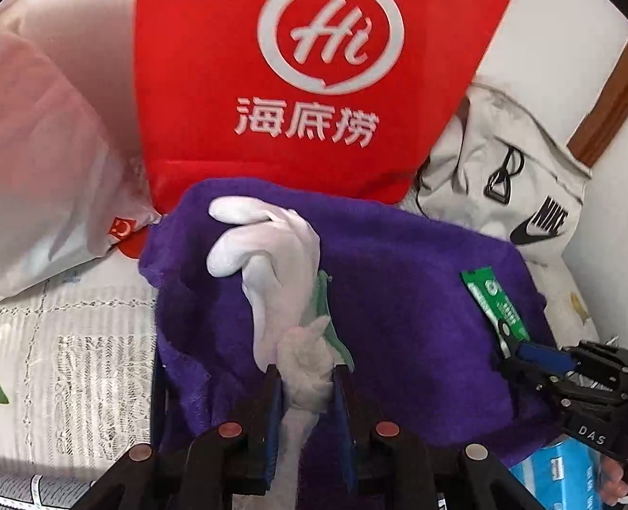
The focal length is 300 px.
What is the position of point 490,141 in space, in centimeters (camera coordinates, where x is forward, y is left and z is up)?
(24.3, -17.5, 12.1)

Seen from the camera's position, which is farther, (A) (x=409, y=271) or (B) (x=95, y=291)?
(A) (x=409, y=271)

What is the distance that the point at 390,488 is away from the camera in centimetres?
5.4

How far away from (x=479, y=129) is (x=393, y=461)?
291mm

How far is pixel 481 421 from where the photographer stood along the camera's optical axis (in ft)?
0.56

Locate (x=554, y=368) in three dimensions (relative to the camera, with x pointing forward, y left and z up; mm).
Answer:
(146, -174, -72)

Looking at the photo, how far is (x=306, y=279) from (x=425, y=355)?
0.368 feet

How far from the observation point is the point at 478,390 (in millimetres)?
187

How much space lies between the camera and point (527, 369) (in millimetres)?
162

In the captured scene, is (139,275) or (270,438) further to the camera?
(139,275)

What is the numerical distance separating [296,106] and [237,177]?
6.8 centimetres

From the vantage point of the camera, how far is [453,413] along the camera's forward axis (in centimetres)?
17.2

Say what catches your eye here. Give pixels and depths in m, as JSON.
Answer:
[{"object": "white glove", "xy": [264, 249], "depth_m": 0.155}, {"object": "red bag", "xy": [311, 71], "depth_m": 0.154}, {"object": "purple towel", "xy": [407, 310], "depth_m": 0.219}]

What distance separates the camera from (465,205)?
10.62 inches

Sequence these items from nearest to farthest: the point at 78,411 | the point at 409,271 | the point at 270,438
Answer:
1. the point at 270,438
2. the point at 78,411
3. the point at 409,271

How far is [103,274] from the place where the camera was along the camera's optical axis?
0.563ft

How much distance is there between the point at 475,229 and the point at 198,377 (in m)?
0.29

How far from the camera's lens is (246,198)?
185 millimetres
